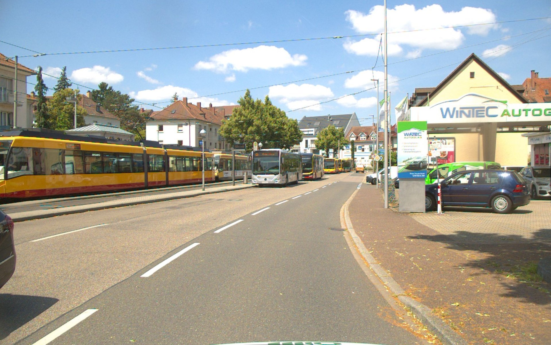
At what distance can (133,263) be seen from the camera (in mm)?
7698

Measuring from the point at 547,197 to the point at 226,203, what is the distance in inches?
665

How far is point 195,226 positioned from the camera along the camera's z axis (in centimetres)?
1234

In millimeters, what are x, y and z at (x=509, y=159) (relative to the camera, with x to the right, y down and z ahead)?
(24382, -1051, 49249)

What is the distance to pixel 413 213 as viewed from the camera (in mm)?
15852

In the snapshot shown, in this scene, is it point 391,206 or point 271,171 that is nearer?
point 391,206

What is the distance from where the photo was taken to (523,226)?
1189 cm

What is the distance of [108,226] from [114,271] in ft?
17.9

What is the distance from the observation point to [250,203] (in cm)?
2034

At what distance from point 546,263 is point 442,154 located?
45855 millimetres

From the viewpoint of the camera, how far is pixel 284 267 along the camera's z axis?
7.44 meters

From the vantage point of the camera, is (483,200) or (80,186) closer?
(483,200)

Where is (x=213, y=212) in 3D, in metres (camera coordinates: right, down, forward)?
(-2.33, 1.43, 16.09)

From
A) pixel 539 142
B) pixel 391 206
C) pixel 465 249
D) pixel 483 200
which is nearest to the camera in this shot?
pixel 465 249

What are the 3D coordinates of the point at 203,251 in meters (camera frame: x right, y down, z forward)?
(-1.44, 1.46, 8.67)

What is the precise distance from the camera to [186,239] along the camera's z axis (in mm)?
10146

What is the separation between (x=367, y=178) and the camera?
46652 mm

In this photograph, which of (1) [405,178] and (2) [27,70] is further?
(2) [27,70]

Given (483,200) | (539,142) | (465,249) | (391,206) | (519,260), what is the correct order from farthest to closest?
1. (539,142)
2. (391,206)
3. (483,200)
4. (465,249)
5. (519,260)

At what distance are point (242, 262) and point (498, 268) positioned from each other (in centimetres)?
401

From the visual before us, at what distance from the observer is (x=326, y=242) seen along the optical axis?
10107mm

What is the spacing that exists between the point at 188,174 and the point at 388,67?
26.0 metres

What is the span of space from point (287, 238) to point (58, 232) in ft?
17.6
